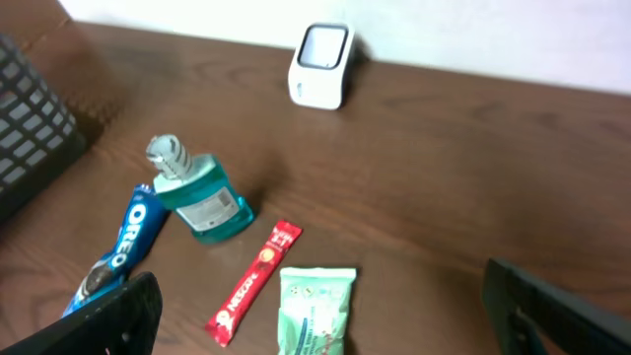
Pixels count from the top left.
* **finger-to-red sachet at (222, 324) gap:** 30.6 centimetres
